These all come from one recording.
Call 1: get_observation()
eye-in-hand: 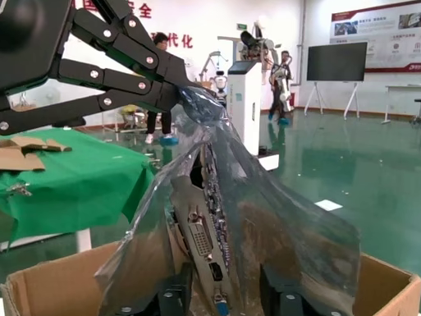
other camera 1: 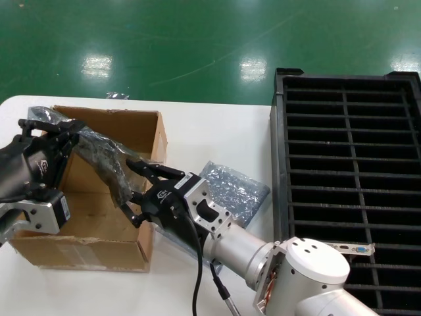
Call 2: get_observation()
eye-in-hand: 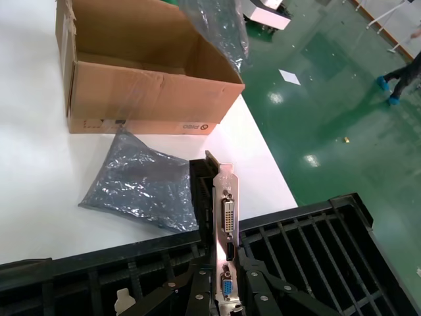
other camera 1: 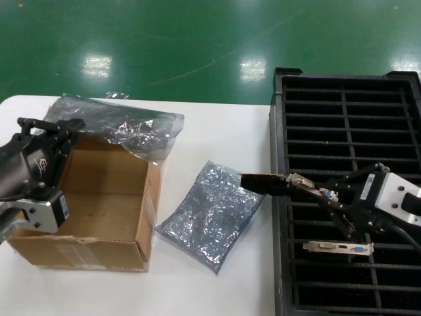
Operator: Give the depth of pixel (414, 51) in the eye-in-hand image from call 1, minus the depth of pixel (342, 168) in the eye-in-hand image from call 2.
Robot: 343 centimeters
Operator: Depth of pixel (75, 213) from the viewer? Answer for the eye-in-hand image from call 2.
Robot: 39 centimeters
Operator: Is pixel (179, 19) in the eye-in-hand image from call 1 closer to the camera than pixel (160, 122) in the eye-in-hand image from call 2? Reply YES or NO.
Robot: NO
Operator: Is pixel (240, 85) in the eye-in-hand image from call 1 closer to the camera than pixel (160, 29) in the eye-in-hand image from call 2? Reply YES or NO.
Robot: NO
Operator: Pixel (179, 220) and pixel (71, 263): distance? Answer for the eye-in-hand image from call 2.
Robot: 23 centimeters
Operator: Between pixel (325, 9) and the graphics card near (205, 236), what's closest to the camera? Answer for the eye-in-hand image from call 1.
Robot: the graphics card near (205, 236)
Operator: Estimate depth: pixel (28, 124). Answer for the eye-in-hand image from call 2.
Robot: 44 centimeters
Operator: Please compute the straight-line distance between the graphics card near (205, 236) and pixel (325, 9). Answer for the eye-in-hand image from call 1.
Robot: 770 centimeters
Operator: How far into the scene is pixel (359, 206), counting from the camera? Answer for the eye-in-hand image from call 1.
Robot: 267 centimeters
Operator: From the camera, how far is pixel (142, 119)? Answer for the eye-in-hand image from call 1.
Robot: 541 centimeters
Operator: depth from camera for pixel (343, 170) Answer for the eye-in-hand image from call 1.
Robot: 354 centimeters
